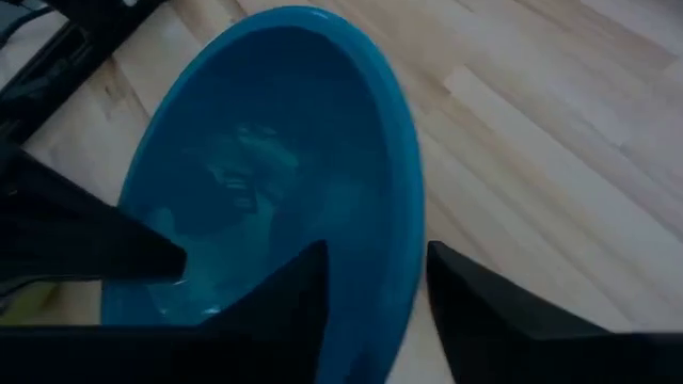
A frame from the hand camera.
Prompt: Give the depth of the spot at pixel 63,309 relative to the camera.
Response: Roughly 34.8 cm.

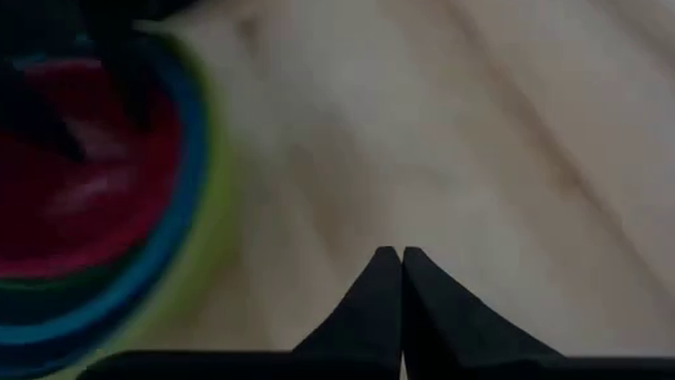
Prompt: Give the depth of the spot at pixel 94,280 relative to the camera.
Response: Roughly 18.5 cm.

